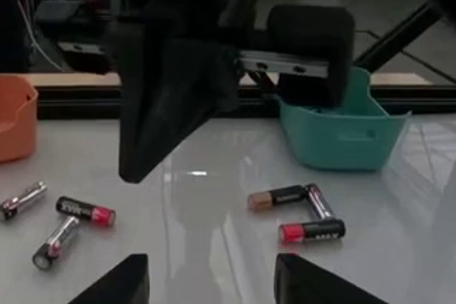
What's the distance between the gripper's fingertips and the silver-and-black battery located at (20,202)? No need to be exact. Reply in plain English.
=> The straight-line distance between the gripper tips and the silver-and-black battery located at (20,202) is 12 in.
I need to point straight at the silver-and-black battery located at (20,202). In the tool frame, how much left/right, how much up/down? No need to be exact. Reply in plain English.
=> To center the silver-and-black battery located at (20,202) on the tool axis, the gripper moves 5 in left and 3 in down.
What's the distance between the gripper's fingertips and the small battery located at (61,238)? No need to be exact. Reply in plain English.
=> The straight-line distance between the gripper tips and the small battery located at (61,238) is 9 in.
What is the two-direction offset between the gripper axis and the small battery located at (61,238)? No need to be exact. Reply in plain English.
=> The alignment correction needed for the small battery located at (61,238) in gripper coordinates is 3 in left and 3 in down.
